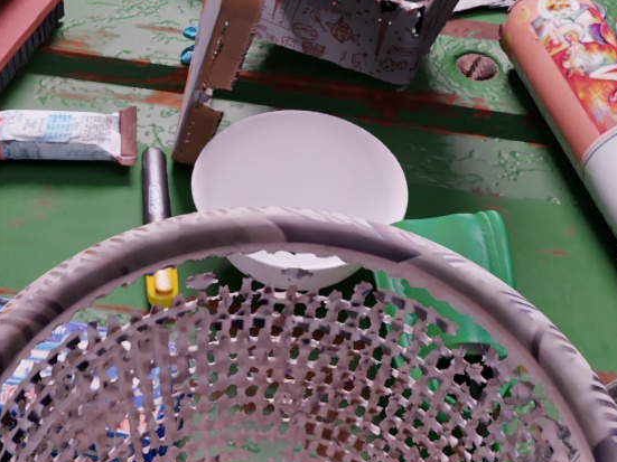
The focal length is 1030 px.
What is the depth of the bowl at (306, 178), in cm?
58.2
